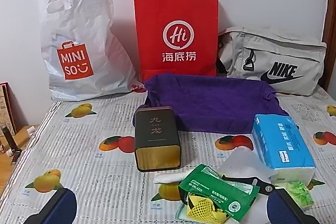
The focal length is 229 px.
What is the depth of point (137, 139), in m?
0.40
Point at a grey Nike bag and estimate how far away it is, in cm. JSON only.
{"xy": [277, 64], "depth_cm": 59.7}
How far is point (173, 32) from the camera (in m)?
0.59
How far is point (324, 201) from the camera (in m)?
0.33
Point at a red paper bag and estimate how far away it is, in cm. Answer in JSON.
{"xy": [176, 38], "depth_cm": 59.7}
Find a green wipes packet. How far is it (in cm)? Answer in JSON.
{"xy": [217, 196], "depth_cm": 31.2}
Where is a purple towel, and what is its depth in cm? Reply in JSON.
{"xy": [213, 105], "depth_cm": 58.4}
